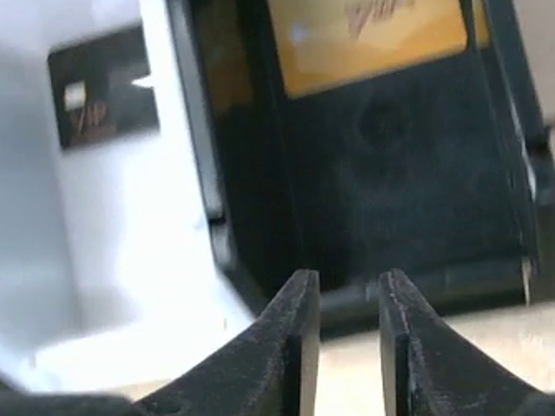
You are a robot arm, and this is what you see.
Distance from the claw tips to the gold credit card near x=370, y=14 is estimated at 18 centimeters.
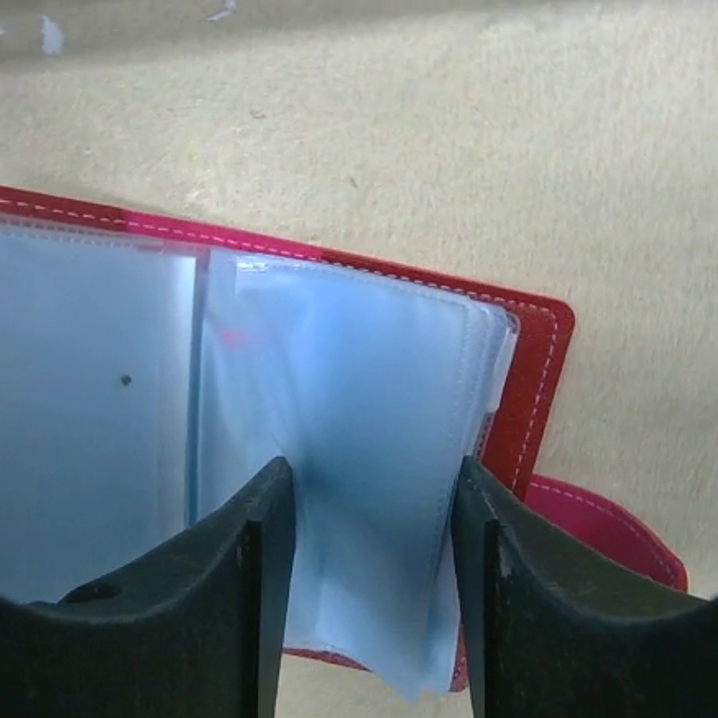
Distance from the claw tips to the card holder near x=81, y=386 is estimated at 7 centimeters.
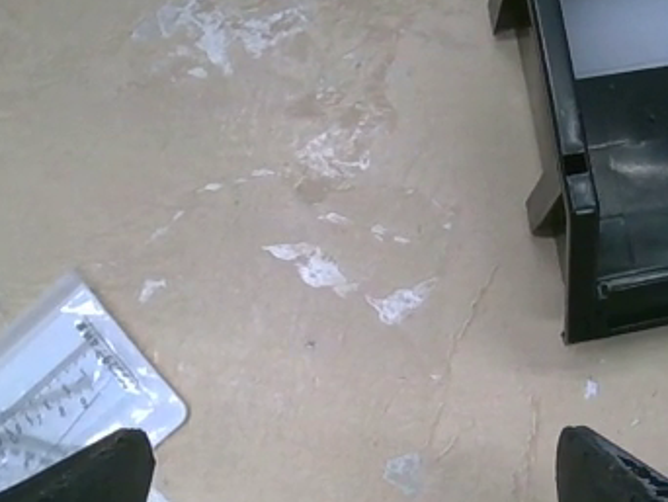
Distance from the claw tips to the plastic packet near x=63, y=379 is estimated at 22 centimeters.
